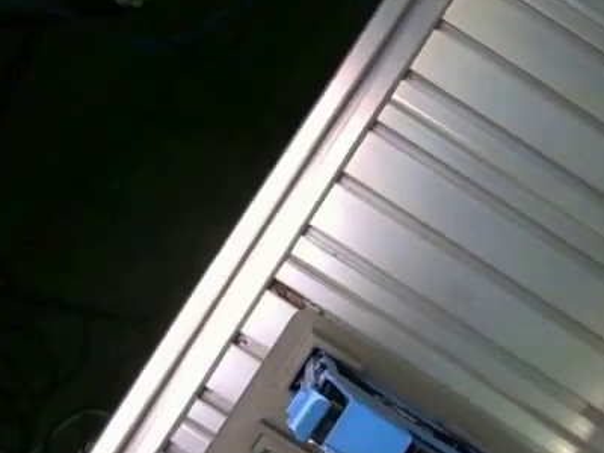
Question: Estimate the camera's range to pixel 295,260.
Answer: Approximately 37.6 cm.

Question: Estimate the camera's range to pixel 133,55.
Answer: Approximately 124.4 cm.

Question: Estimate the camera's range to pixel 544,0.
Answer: Approximately 39.0 cm.

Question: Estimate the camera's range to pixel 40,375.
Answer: Approximately 119.2 cm.

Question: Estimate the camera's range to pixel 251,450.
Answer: Approximately 35.0 cm.

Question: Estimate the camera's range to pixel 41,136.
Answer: Approximately 122.7 cm.

